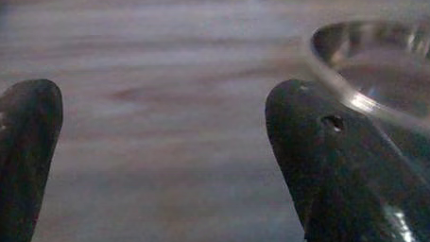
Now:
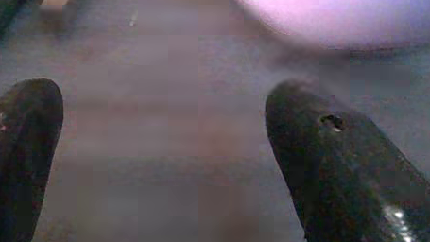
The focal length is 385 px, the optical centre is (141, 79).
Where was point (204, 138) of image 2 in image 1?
hidden
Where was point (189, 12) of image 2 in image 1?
[58, 61]
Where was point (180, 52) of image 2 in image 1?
hidden
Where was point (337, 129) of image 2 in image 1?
on the gripper
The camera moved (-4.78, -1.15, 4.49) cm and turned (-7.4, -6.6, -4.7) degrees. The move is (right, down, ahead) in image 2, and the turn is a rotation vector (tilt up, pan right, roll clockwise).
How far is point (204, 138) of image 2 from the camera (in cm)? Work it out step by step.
Same point in image 1: hidden, so can't triangulate
Depth ≈ 13.5 cm
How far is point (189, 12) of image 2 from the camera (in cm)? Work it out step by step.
Same point in image 1: (58, 61)
Lens distortion: small
Corrected for the turn = (58, 61) rotated by (7.4, 6.6, 4.7) degrees = (106, 6)
Shift in x = 106 − 189 = -83 px
Pixels from centre = 106 − 141 = -35 px
Depth = (focal length × move right − pixels from centre × move ahead) ÷ shift = (385 × (-4.78) − (-35) × 4.49) ÷ (-83) = (-1840.3 − (-157.15)) ÷ (-83) = -1683.15 ÷ (-83) = 20.3 cm
